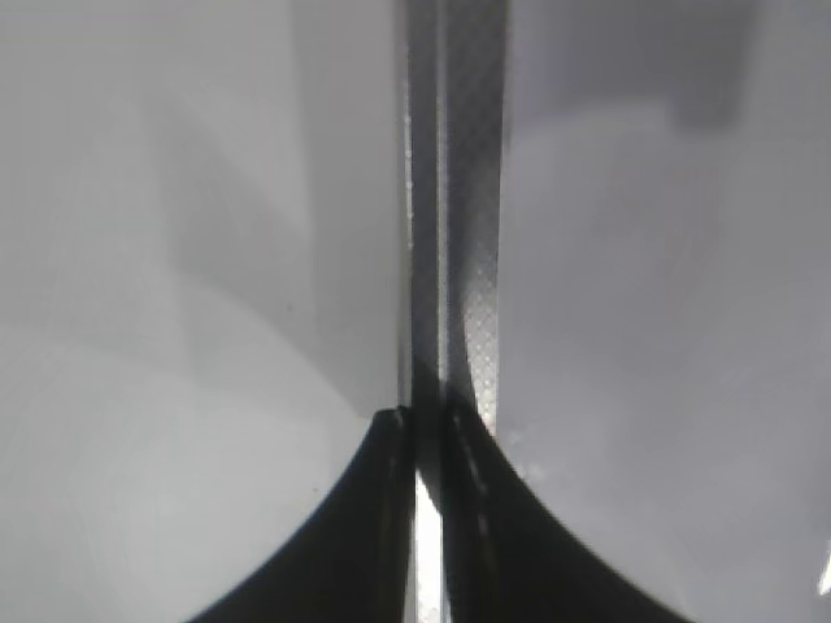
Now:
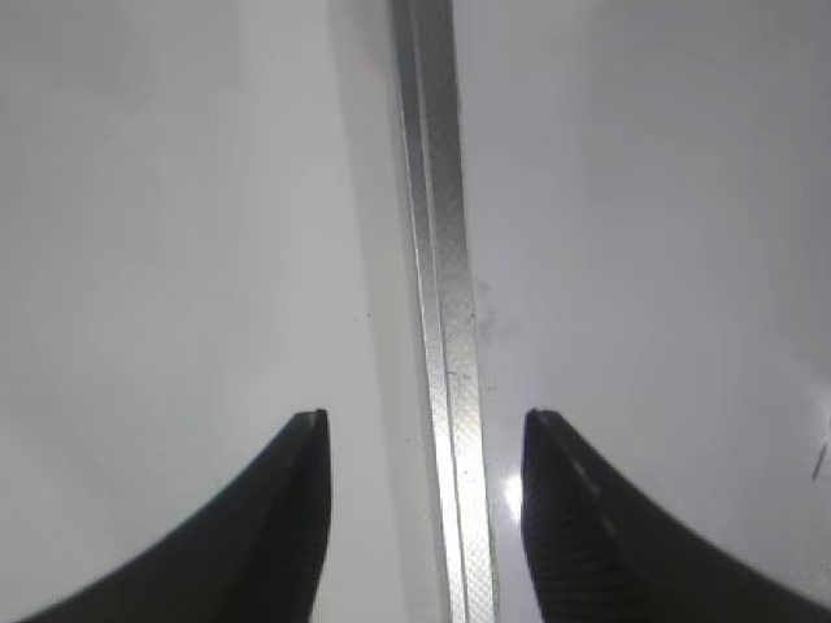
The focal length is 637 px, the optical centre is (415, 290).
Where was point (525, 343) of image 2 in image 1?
[572, 514]
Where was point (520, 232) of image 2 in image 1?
[580, 360]
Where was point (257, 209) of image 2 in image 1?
[162, 313]
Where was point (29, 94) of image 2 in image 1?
out of view
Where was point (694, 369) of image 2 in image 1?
[806, 549]
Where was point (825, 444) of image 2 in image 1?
out of view
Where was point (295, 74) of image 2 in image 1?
[230, 100]
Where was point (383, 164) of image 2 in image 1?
[373, 250]
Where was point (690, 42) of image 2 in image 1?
out of view
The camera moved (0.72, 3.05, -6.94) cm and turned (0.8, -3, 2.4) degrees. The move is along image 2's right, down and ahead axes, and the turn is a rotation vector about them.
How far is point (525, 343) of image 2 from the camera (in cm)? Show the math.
Match in image 1: (572, 514)
Lens distortion: small
Corrected for the turn = (572, 514) rotated by (-0.8, 3, -2.4) degrees = (618, 520)
Shift in y = 520 - 343 = 177 px
Pixels from centre = 520 - 290 = 230 px
Depth = (focal length * move down - pixels from centre * move ahead) / shift = (637 * 3.05 - 230 * (-6.94)) / 177 = (1942.85 - (-1596.2)) / 177 = 3539.05 / 177 = 20.0 cm
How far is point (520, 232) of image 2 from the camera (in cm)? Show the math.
Match in image 1: (580, 360)
Lens distortion: small
Corrected for the turn = (580, 360) rotated by (-0.8, 3, -2.4) degrees = (619, 362)
Shift in y = 362 - 232 = 130 px
Pixels from centre = 362 - 290 = 72 px
Depth = (focal length * move down - pixels from centre * move ahead) / shift = (637 * 3.05 - 72 * (-6.94)) / 130 = (1942.85 - (-499.68)) / 130 = 2442.53 / 130 = 18.8 cm
